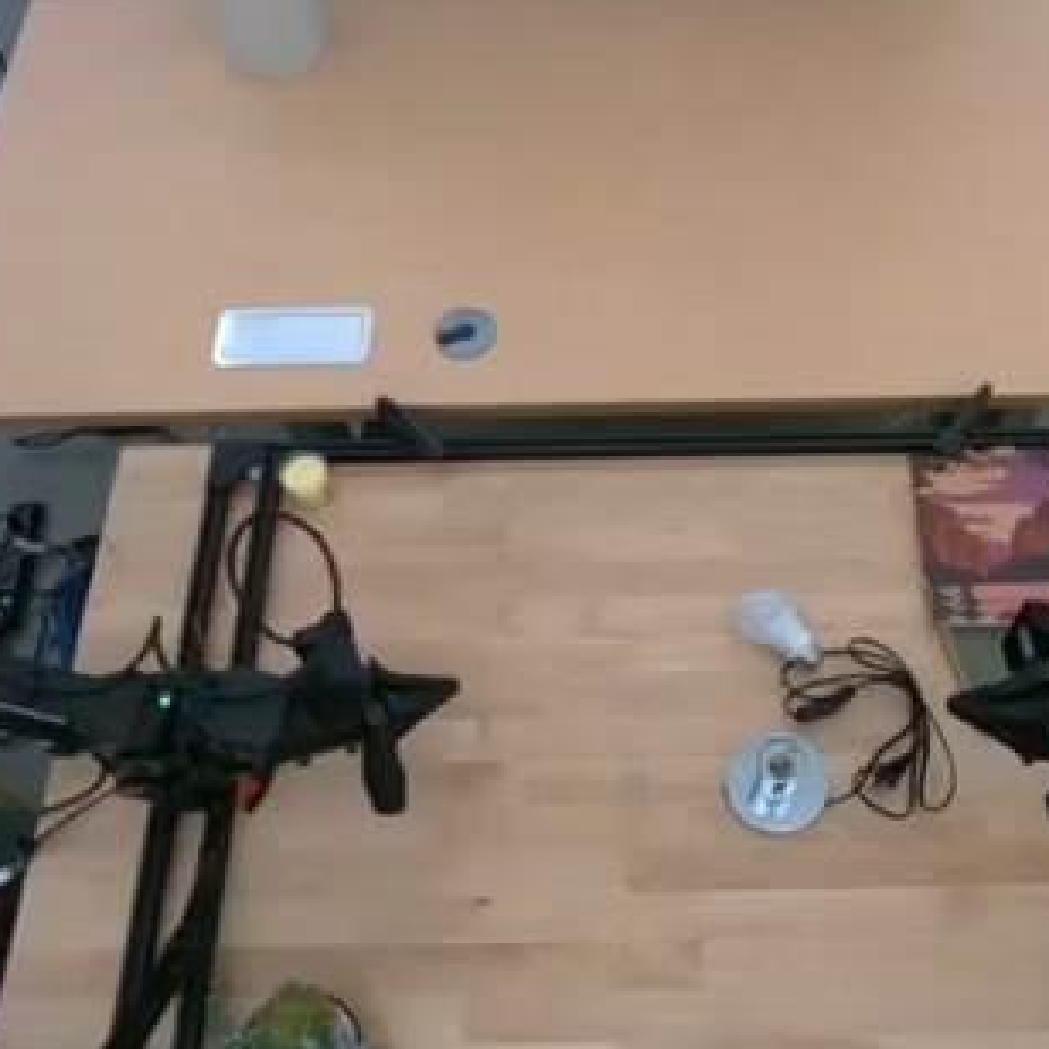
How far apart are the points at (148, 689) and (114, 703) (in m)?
0.03
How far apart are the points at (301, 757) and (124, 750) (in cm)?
13.3
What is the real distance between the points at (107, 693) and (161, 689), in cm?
3.9
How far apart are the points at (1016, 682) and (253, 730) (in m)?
0.58
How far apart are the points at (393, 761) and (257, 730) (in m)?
0.11
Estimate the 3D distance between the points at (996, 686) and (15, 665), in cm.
75.2
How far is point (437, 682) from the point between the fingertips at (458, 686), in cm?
2.0
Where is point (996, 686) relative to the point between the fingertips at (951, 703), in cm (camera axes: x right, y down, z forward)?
3.5, -1.3, 0.3
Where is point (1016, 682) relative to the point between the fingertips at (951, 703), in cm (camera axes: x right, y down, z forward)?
5.2, -1.6, 0.3
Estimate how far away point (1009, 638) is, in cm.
92.6
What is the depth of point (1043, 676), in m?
0.84
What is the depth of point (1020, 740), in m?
0.85
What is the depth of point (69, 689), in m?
0.83
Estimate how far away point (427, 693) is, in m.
0.94
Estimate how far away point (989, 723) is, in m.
0.84
